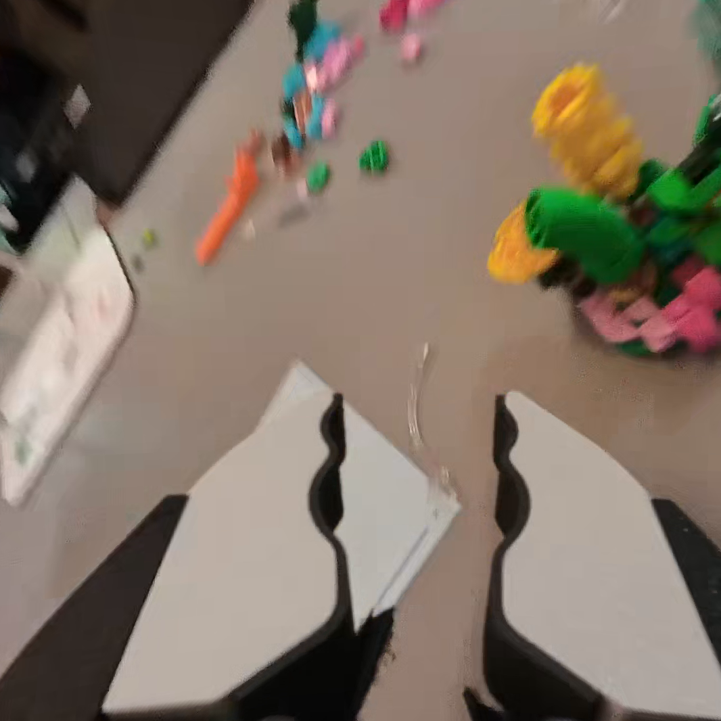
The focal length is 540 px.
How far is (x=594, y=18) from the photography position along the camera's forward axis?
0.224 metres

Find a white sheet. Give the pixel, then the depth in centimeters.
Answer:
(383,505), 20.9 centimeters

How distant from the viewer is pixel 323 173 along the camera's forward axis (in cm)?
31.9

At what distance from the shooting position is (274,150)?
0.355 m

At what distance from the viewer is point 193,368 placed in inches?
13.92

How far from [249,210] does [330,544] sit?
1.056 feet

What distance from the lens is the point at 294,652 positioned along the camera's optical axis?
2.52 inches

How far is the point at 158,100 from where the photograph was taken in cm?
59.1

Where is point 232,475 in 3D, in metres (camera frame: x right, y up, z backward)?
(-0.023, -0.021, -0.099)

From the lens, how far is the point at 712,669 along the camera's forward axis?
0.057m

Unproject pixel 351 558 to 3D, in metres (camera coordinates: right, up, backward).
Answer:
(-0.003, -0.080, -0.211)

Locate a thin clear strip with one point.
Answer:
[414,416]

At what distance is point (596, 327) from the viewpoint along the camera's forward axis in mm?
174
